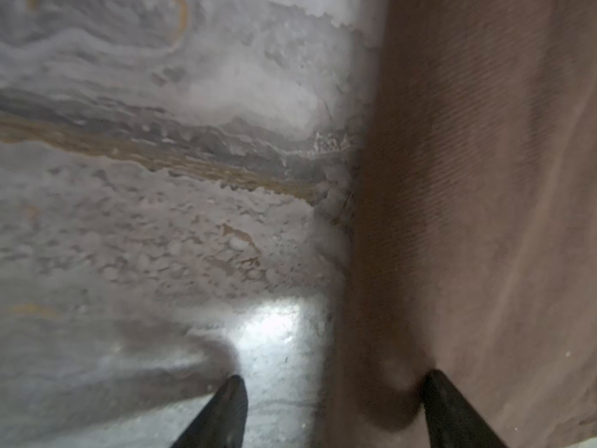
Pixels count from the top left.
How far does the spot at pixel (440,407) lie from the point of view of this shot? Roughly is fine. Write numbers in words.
three inches
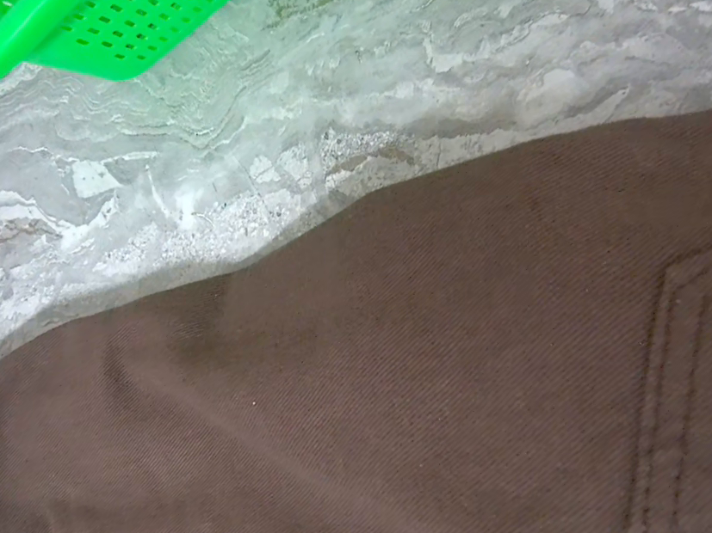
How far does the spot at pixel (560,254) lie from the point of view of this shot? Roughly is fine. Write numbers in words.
seven inches
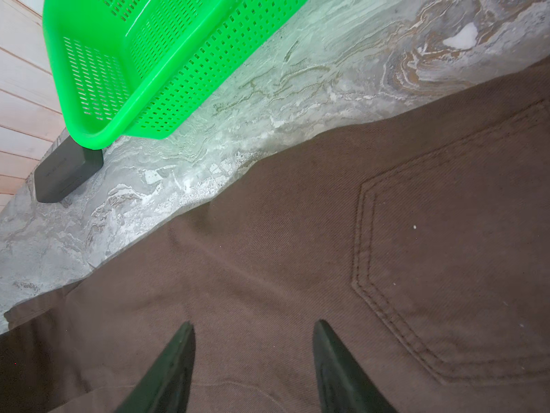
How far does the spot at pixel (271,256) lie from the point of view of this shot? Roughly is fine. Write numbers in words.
seven inches
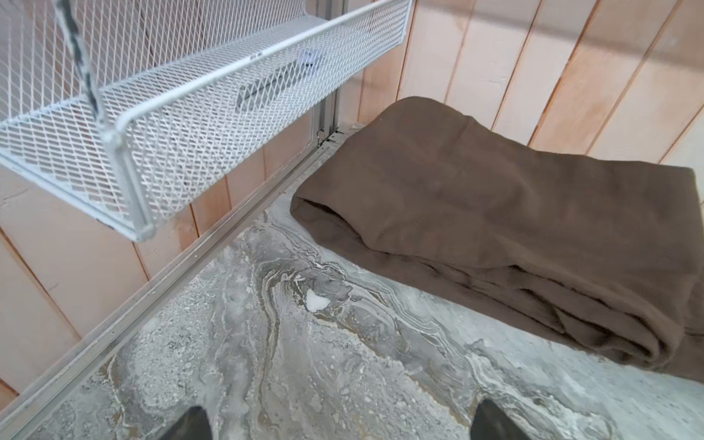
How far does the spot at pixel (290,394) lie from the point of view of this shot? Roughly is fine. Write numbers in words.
nine inches
